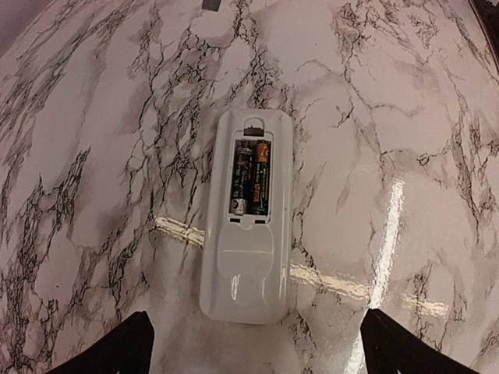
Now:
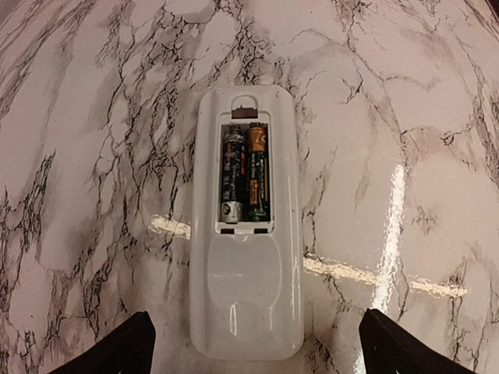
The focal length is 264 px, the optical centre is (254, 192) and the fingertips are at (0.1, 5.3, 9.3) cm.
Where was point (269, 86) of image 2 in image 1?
[274, 110]
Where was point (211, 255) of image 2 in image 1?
[221, 238]
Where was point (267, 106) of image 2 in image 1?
[271, 127]
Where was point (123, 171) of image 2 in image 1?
[152, 170]
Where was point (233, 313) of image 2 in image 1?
[235, 282]
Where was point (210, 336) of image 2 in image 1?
[215, 300]
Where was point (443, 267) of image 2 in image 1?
[409, 266]
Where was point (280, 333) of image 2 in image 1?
[269, 301]
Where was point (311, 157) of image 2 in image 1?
[304, 169]
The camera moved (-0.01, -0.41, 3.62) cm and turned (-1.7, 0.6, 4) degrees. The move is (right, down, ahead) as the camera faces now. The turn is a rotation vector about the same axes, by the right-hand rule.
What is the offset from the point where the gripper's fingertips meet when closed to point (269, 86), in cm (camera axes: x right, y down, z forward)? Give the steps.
In image 1: (274, 110)
Lens distortion: too large to triangulate
Depth ≈ 12.8 cm
Right of the camera ≈ 0.8 cm
Down from the camera ≈ -5.5 cm
Offset = (right, down, depth) − fingertips = (0.8, -5.5, 12.8) − (0.1, 5.3, 9.3) = (0.7, -10.8, 3.5) cm
Between the fingers? no
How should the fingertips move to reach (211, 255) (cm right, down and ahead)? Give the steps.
In image 1: (221, 238)
Lens distortion: small
Corrected for the turn = (221, 238) rotated by (1.7, -0.6, -4) degrees = (221, 232)
Shift in y = 232 − 255 = -23 px
Pixels from centre = 232 − 192 = 40 px
Depth = (focal length × move down − pixels from centre × move ahead) ÷ shift = (264 × (-0.41) − 40 × 3.62) ÷ (-23) = (-108.24 − 144.8) ÷ (-23) = -253.04 ÷ (-23) = 11.0 cm
Right of the camera = (x − centre x) × depth ÷ focal length = (211 − 254) × 11.0 ÷ 264 = -1.8 cm
Down from the camera = (y − centre y) × depth ÷ focal length = (255 − 192) × 11.0 ÷ 264 = 2.6 cm
Offset = (right, down, depth) − fingertips = (-1.8, 2.6, 11.0) − (0.1, 5.3, 9.3) = (-1.9, -2.7, 1.7) cm
Between the fingers? no
